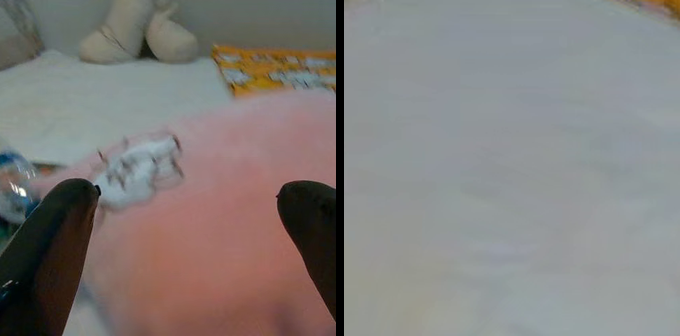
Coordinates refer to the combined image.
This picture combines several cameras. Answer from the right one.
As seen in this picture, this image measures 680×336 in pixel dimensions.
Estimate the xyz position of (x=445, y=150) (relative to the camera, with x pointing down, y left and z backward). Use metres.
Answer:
(-0.016, 0.063, -0.604)

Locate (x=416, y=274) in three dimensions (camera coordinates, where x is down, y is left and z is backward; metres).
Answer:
(0.079, 0.071, -0.484)

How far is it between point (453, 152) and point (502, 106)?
77mm

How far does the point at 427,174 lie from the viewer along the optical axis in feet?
1.904

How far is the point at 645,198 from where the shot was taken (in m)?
0.491

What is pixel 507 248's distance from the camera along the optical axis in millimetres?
482

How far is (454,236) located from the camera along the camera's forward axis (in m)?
0.507

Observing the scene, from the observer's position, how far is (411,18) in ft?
2.789

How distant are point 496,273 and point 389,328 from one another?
83 millimetres

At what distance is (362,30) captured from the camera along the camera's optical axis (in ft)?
2.809

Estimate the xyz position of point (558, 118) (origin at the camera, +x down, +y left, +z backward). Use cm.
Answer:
(-4.5, -4.1, -60.0)

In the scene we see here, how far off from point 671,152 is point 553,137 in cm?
10.6

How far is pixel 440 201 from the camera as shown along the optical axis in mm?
546

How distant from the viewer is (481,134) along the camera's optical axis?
1.996 feet

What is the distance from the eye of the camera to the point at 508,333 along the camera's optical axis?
42.1cm
